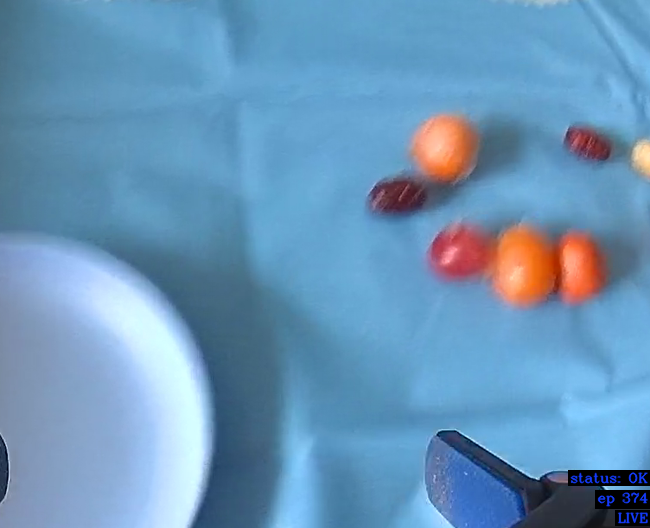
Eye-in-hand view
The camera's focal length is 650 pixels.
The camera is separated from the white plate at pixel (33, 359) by 27.3 cm.
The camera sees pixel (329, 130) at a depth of 38.3 cm.
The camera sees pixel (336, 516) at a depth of 26.1 cm.
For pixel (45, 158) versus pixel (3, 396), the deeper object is pixel (45, 158).
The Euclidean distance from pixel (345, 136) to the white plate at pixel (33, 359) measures 21.9 cm.
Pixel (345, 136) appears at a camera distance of 38.2 cm.
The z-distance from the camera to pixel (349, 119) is 38.9 cm.
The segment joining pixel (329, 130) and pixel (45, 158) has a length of 17.0 cm.
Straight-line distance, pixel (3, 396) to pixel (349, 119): 25.3 cm.
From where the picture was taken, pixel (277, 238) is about 33.9 cm away.
